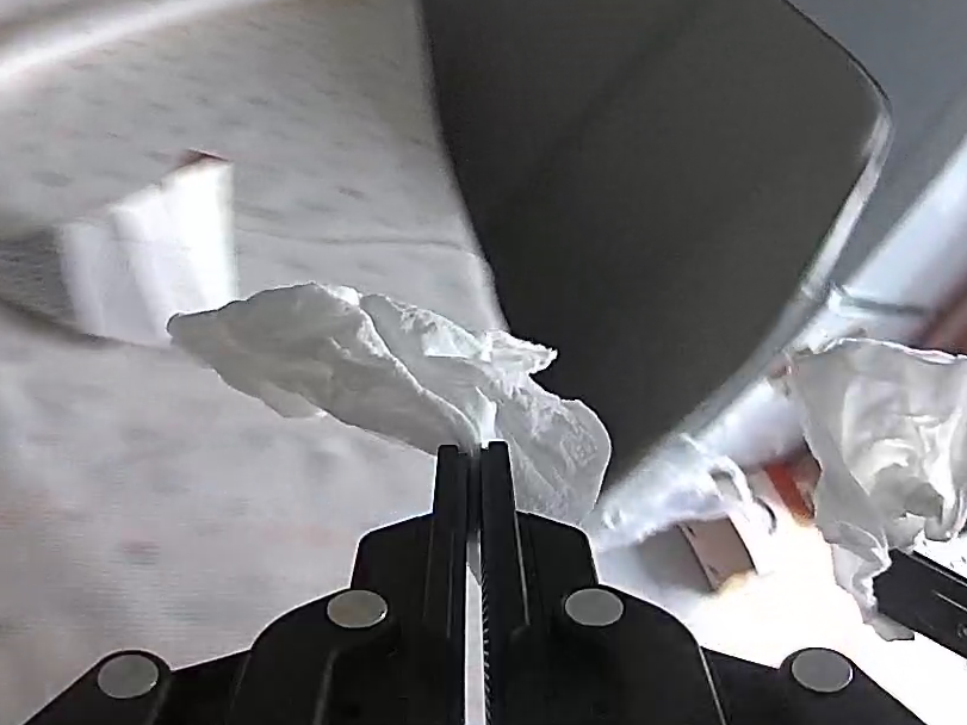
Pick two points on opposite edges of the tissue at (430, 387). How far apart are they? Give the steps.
Physical span ≈ 7.5 cm
Endpoints: (225, 306), (608, 458)
Span in pixels = √((608 − 225)² + (458 − 306)²) = 412 px
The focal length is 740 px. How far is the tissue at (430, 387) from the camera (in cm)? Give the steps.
Distance from the camera = focal length × physical span / span in pixels = 740 × 7.5 / 412 = 13.5 cm
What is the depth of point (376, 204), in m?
0.33
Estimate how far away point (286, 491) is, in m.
0.21
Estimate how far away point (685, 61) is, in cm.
51.5
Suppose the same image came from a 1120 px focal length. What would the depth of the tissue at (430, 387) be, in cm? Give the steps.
Distance from the camera = focal length × physical span / span in pixels = 1120 × 7.5 / 412 = 20.4 cm
